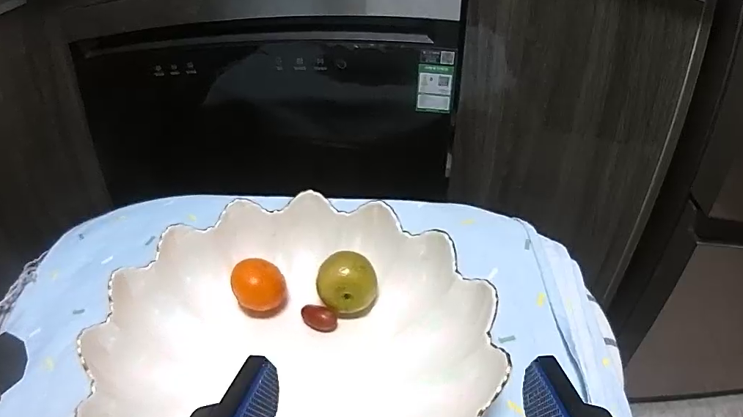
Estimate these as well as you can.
Check whether the green fruit measures more than 3 centimetres from side to side. Return a boolean.
True

what depth is the green fruit at
Answer in centimeters. Round it.
Approx. 33 centimetres.

How far does the bowl located at (387, 398) sit from the green fruit located at (347, 282)? Answer in centimeters. Round it.
Approx. 9 centimetres.

